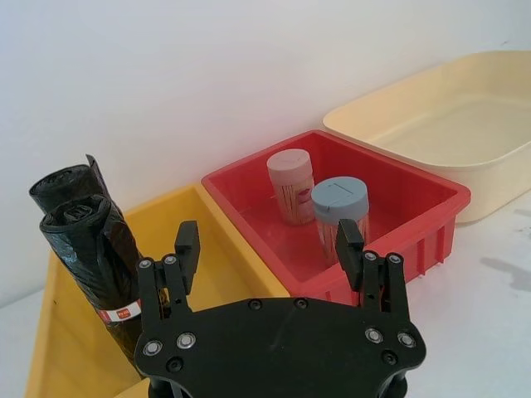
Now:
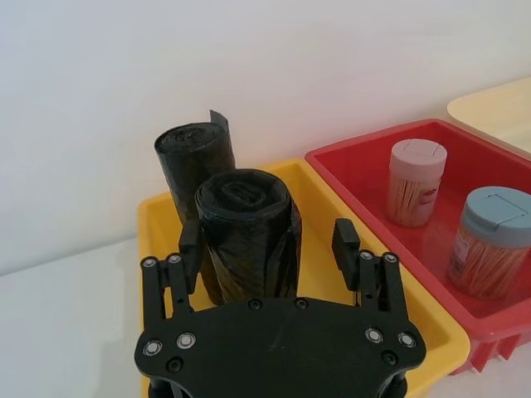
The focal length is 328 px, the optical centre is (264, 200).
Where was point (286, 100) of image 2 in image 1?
[178, 135]
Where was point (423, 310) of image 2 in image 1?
[265, 285]
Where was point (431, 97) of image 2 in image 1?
[313, 112]
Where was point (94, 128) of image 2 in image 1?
[2, 186]
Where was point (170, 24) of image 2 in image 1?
[55, 88]
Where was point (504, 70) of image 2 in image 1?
[371, 81]
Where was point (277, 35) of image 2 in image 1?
[154, 83]
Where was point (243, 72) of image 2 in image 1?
[131, 118]
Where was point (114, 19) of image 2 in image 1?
out of view
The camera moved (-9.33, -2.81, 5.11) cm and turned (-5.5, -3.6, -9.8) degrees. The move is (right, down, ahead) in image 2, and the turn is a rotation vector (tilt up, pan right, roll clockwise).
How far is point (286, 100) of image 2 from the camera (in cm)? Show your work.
Same point in image 1: (178, 135)
Lens distortion: small
Corrected for the turn = (178, 135) rotated by (5.5, 3.6, 9.8) degrees = (213, 91)
Shift in x = 213 − 286 = -73 px
Pixels from centre = 213 − 264 = -51 px
Depth = (focal length × move right − pixels from centre × move ahead) ÷ shift = (328 × (-9.33) − (-51) × 5.11) ÷ (-73) = (-3060.24 − (-260.61)) ÷ (-73) = -2799.63 ÷ (-73) = 38.4 cm
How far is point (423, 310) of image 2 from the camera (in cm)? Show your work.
Same point in image 1: (265, 285)
Lens distortion: small
Corrected for the turn = (265, 285) rotated by (5.5, 3.6, 9.8) degrees = (274, 253)
Shift in x = 274 − 423 = -149 px
Pixels from centre = 274 − 264 = 10 px
Depth = (focal length × move right − pixels from centre × move ahead) ÷ shift = (328 × (-9.33) − 10 × 5.11) ÷ (-149) = (-3060.24 − 51.1) ÷ (-149) = -3111.34 ÷ (-149) = 20.9 cm
